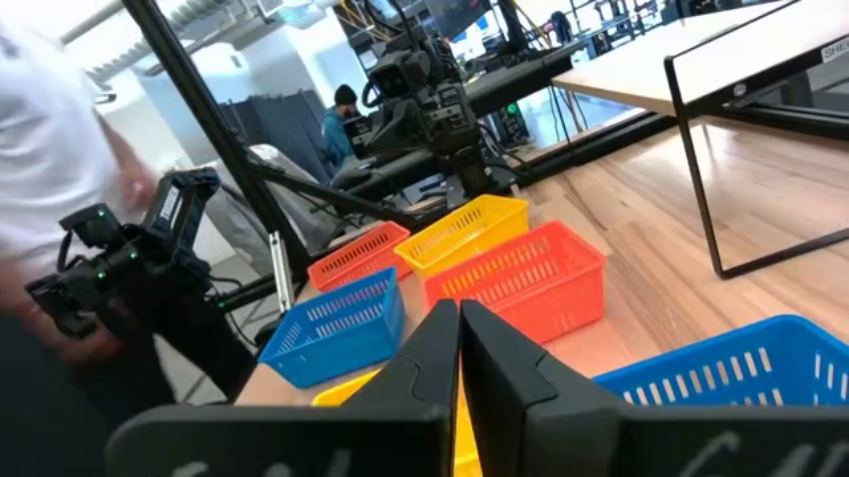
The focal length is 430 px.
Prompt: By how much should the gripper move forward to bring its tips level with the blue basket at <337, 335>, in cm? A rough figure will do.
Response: 28 cm

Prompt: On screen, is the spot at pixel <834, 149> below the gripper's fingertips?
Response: no

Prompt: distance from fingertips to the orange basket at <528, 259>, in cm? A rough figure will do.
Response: 35 cm

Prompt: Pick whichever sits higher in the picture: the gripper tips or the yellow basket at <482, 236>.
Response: the yellow basket at <482, 236>

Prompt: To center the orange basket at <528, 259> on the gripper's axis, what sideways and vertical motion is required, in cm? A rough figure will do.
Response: 10 cm to the right, 12 cm down

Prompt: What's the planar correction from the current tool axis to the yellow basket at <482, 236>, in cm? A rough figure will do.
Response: 6 cm to the right, 11 cm down

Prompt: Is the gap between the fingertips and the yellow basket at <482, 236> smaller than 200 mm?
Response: no

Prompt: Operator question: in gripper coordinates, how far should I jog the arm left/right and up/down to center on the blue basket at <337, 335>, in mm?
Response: 94 mm to the left, 186 mm down

